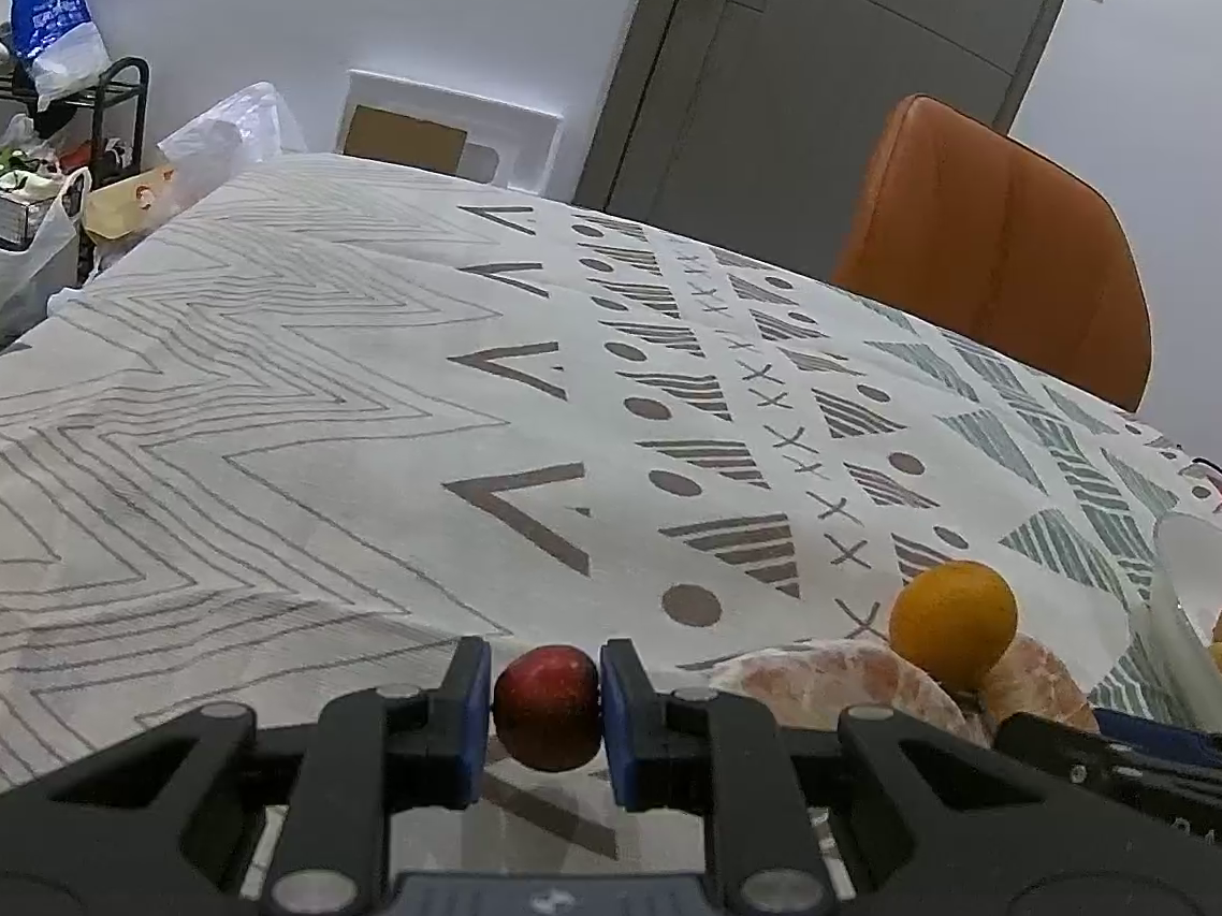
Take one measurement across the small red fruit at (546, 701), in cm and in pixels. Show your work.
True span ~ 2.2 cm
Edges: (546, 645), (546, 771)
Span in pixels = 771 - 645 = 126 px
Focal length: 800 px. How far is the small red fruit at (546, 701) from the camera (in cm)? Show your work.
Distance from the camera = focal length * true span / span in pixels = 800 * 2.2 / 126 = 14.0 cm
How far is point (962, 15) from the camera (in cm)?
139.3
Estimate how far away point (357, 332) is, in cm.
29.8
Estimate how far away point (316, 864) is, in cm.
6.2
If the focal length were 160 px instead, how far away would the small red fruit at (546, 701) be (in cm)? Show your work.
Distance from the camera = focal length * true span / span in pixels = 160 * 2.2 / 126 = 2.8 cm
